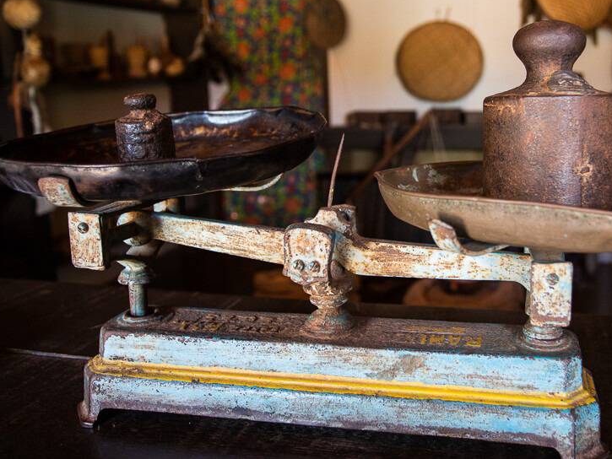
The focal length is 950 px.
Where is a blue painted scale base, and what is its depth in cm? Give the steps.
Pixel: (349, 378)
Opposite edges: (92, 360), (594, 395)
Apparent span = √((594 - 92)² + (395 - 360)²) = 503 px
Actual span ≈ 40.6 cm
Distance = focal length · actual span / apparent span = 950 · 40.6 / 503 = 76.7 cm
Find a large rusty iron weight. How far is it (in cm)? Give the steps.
Pixel: (552, 126)
Opposite edges: (544, 22), (555, 202)
Apparent span = √((555 - 544)² + (202 - 22)²) = 180 px
Actual span ≈ 13.4 cm
Distance = focal length · actual span / apparent span = 950 · 13.4 / 180 = 70.7 cm
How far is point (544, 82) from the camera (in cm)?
71.2
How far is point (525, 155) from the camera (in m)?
0.71
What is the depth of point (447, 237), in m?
0.66
